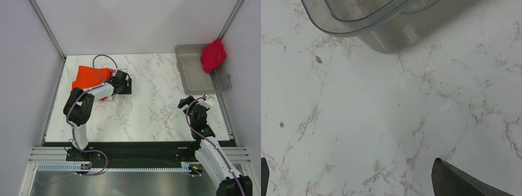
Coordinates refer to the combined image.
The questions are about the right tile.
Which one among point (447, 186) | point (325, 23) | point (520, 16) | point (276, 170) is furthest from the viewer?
point (276, 170)

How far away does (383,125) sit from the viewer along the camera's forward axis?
10.29 inches

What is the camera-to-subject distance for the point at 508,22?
0.854 feet

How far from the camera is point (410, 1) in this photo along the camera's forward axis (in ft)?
0.643

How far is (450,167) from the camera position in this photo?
133 millimetres

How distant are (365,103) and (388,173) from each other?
71mm

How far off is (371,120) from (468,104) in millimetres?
84

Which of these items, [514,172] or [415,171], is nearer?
[514,172]

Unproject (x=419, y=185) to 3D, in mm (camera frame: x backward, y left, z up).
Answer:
(-232, -22, -69)

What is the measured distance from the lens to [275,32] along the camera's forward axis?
0.356m

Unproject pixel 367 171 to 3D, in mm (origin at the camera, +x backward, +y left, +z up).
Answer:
(-250, 20, -63)

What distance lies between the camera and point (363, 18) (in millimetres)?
199

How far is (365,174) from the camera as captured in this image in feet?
0.818

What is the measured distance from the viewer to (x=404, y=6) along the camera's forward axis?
197mm

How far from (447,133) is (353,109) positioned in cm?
9.0

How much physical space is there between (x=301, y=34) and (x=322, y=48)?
0.039 m

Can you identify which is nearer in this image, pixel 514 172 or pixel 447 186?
pixel 447 186

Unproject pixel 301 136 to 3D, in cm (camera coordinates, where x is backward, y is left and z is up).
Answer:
(-28.7, 9.1, -3.8)

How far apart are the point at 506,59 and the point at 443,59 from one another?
4.9cm

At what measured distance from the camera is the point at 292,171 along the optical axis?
0.274 metres

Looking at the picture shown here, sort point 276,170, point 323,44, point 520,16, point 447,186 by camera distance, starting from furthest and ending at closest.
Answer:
point 323,44 > point 276,170 > point 520,16 > point 447,186

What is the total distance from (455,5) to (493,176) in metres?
0.155
